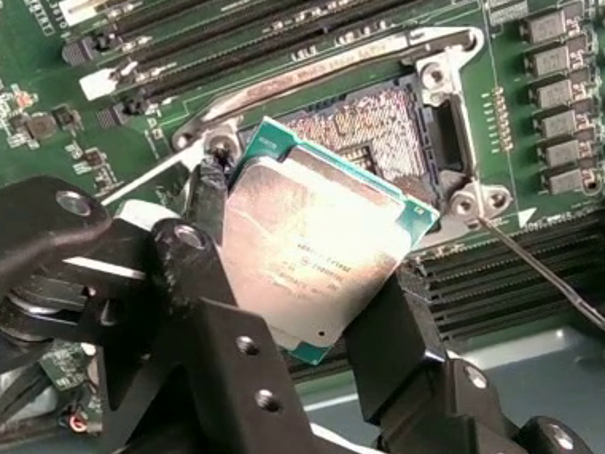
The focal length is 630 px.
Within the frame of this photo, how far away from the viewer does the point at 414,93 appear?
0.674 feet

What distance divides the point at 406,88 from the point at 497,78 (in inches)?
1.15

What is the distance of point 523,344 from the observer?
0.254 metres

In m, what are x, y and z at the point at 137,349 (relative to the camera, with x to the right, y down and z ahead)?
(-0.030, 0.022, 0.111)

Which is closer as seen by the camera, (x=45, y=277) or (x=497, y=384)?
(x=45, y=277)

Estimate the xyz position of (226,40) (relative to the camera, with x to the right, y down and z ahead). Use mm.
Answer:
(-23, -56, 196)

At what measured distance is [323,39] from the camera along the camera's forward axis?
19.8cm

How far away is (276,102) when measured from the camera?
0.206 metres

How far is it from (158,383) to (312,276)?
62 mm

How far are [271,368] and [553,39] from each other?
15.9 centimetres

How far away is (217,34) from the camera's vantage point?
19.5cm

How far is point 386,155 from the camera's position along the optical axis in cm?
21.5

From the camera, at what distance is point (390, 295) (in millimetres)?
147

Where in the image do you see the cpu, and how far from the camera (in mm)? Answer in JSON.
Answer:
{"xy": [316, 244], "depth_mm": 147}

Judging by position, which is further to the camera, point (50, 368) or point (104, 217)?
point (50, 368)

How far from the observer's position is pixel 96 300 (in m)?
0.109

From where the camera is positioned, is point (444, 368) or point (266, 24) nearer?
point (444, 368)

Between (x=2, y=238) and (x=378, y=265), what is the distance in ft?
0.286
